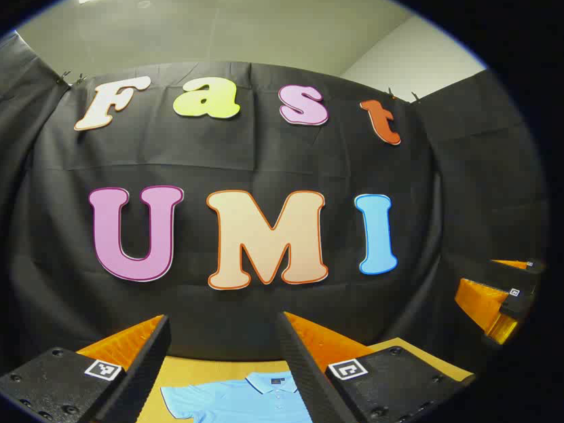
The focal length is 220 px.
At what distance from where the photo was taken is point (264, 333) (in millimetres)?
530

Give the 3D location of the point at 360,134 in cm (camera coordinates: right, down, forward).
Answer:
(30.8, -32.0, 72.7)

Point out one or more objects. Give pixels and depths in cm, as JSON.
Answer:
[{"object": "black cloth wall", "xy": [232, 158], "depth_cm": 61.5}, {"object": "table", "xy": [178, 369], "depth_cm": 41.2}]

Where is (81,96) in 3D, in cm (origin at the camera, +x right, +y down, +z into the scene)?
(-90.0, -68.9, 56.3)

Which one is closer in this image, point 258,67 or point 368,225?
point 368,225

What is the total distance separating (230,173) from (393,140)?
0.660 m

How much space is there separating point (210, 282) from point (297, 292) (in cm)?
23.9

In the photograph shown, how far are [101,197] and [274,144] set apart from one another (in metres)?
0.568

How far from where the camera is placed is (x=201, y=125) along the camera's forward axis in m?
0.632

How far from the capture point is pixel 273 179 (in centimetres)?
62.5

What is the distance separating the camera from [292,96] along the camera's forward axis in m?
0.746

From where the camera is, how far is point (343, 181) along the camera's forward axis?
0.670m

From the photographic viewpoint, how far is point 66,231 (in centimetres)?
41.9

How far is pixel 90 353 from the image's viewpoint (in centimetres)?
4.9

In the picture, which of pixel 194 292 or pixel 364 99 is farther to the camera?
pixel 364 99

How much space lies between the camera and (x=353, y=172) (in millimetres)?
683

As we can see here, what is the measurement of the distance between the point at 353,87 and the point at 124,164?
38.96 inches
